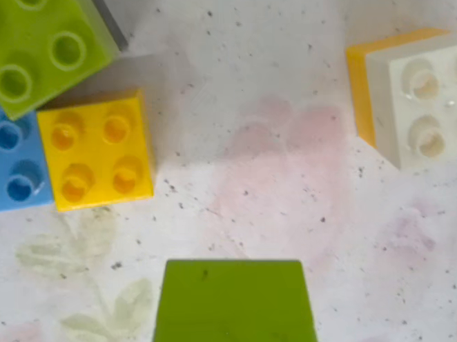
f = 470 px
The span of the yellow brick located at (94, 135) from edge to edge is three centimetres.
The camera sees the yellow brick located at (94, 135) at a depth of fourteen centimetres.
